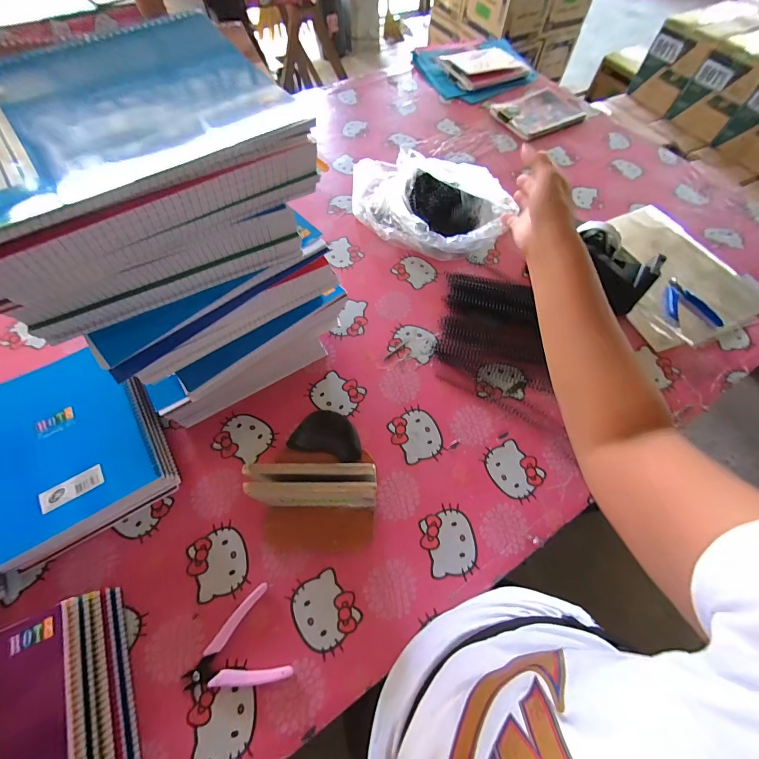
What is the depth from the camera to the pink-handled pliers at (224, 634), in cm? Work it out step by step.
Edge pixels: (261, 583), (261, 686)
Real size across the view: about 12.1 cm
Apparent size = 686 - 583 = 103 px
Focal length: about 330 px
Depth = focal length * real size / apparent size = 330 * 12.1 / 103 = 38.8 cm
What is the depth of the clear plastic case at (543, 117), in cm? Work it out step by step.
Edge pixels: (488, 107), (586, 115)
Real size across the view: about 26.8 cm
Apparent size = sqrt((586 - 488)^2 + (115 - 107)^2) = 98 px
Depth = focal length * real size / apparent size = 330 * 26.8 / 98 = 90.2 cm
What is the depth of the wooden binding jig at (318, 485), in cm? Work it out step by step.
Edge pixels: (318, 409), (319, 547)
Real size across the view: about 17.7 cm
Apparent size = sqrt((319 - 318)^2 + (547 - 409)^2) = 138 px
Depth = focal length * real size / apparent size = 330 * 17.7 / 138 = 42.3 cm
